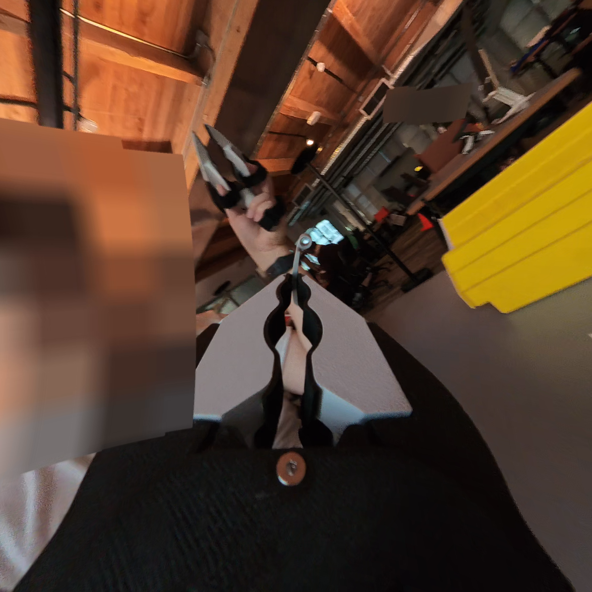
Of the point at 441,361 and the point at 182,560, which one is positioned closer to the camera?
the point at 182,560

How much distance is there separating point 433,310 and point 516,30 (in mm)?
7468

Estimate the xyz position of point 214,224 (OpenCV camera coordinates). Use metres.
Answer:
(-1.216, -1.064, 3.703)

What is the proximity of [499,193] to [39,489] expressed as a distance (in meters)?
0.662

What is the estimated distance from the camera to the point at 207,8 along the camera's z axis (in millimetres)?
2367

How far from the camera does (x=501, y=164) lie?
2.242 m

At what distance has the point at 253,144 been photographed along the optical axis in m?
2.787

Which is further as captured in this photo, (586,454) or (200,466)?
(586,454)

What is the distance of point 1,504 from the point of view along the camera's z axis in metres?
0.209

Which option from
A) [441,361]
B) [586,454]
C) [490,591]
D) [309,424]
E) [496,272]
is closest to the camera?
[490,591]

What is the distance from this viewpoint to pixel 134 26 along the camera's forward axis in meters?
2.086

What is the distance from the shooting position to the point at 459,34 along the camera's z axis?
16.283 feet

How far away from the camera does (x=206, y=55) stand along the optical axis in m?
2.550

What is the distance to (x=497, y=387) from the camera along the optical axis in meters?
0.222

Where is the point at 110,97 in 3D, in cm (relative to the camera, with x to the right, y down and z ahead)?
(-175.2, -187.4, 234.6)

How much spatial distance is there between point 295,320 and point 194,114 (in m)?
3.508

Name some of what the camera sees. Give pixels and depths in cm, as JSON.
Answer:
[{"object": "worktop", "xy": [499, 368], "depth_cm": 23.6}, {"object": "yellow bin", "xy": [525, 243], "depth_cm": 24.3}]

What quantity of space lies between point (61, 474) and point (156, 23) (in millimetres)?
3362
